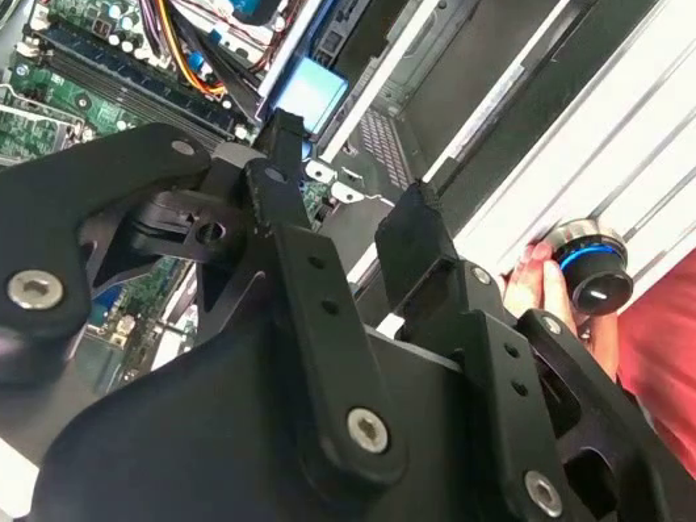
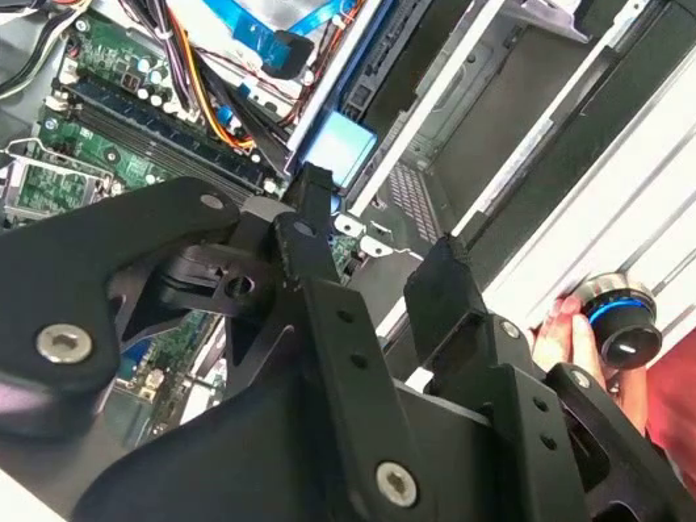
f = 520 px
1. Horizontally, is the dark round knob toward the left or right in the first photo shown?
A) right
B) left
A
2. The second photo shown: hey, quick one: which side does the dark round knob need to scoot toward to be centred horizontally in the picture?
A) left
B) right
A
